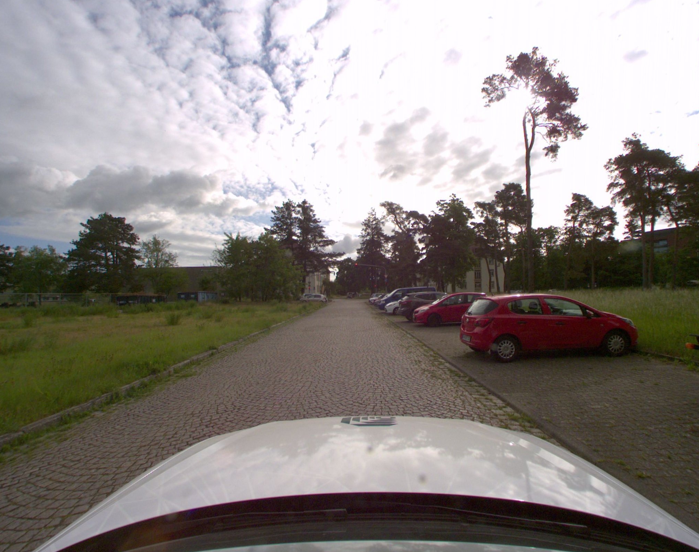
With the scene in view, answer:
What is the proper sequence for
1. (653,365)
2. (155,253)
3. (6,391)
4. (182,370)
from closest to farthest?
(6,391) < (653,365) < (182,370) < (155,253)

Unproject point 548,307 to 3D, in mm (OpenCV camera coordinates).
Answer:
(4515, 708, 7364)

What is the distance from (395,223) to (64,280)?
63.4m

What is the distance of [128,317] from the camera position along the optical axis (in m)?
23.8

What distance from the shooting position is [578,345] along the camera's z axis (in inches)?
283

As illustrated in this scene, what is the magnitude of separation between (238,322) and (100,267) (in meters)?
64.8

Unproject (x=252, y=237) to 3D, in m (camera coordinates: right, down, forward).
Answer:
(-13.56, -5.28, 48.18)

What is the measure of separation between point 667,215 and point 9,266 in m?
123

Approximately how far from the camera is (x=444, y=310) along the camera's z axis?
48.5 feet

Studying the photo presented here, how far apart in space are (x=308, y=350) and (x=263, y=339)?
3.52 m

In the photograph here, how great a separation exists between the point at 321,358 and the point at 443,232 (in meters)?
48.0

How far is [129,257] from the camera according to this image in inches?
2833

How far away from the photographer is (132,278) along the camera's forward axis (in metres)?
72.1

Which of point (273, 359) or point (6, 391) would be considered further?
point (273, 359)

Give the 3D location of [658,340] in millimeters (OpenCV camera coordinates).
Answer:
(6895, 1426, 7106)

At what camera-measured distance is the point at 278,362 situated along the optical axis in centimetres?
750

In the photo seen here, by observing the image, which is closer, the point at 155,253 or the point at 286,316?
the point at 286,316

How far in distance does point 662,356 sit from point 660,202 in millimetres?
48709

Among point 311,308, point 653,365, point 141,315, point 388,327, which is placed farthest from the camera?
point 311,308

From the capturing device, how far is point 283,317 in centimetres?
2121

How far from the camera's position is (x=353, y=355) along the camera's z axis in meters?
7.89

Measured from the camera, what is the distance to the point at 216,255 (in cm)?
4835

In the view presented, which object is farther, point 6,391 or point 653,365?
point 653,365
